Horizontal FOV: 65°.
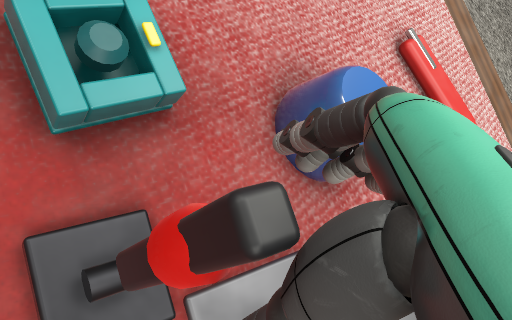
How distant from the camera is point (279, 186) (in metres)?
0.103

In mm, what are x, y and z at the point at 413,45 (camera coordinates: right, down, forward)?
(191, -139, 493)

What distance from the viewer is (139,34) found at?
0.898 ft

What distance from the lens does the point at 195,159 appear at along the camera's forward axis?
0.986 ft

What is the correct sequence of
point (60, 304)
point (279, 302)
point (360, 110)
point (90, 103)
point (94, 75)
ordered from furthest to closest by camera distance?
point (94, 75) > point (90, 103) > point (60, 304) > point (360, 110) > point (279, 302)

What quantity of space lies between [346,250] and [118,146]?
0.210m

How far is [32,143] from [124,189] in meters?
0.060

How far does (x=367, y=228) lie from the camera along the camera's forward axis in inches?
3.81

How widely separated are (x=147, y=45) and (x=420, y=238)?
0.235m

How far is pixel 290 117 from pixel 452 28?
0.420 m

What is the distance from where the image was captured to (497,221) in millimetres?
78

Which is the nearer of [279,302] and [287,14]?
[279,302]

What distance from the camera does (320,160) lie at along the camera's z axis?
0.220m

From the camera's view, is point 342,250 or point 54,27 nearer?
point 342,250

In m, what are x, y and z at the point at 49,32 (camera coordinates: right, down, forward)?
(-0.122, -0.075, 0.240)

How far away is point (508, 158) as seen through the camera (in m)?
0.097

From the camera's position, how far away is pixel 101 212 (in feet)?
0.827

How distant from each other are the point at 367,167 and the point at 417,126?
3.90 inches

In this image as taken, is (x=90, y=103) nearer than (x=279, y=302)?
No

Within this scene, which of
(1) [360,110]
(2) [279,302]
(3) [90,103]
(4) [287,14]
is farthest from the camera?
(4) [287,14]

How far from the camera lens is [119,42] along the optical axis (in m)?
0.257

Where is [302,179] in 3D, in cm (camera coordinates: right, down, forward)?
(4.0, 1.7, 35.1)

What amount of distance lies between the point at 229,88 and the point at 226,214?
0.254m
